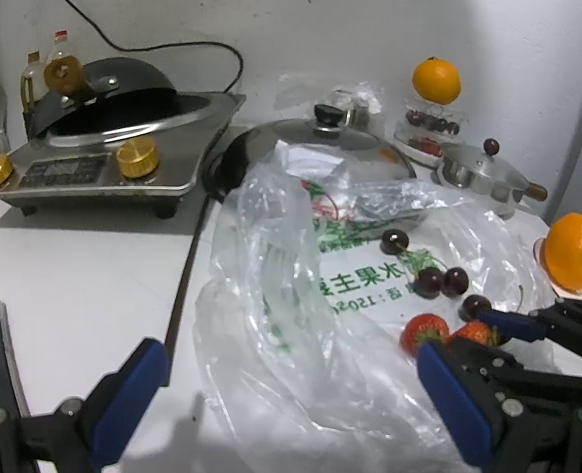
Is the surface at (x=83, y=263) nearer the camera than the surface at (x=323, y=118) is?
A: No
B: Yes
=> B
Please compute the straight-line distance between the surface at (x=83, y=263) and the surface at (x=440, y=433).
A: 32.9 centimetres
B: 53.7 centimetres
=> A
Checking: how far is the surface at (x=481, y=55) from my camera right now?
A: 52.5 centimetres
B: 34.4 centimetres
=> A
What's the distance from my viewpoint to the surface at (x=382, y=257)?
A: 16.3 centimetres
B: 29.4 centimetres
=> B
The surface at (x=481, y=55) and the surface at (x=382, y=257): distance?
A: 103.5 centimetres
B: 62.3 centimetres
=> B
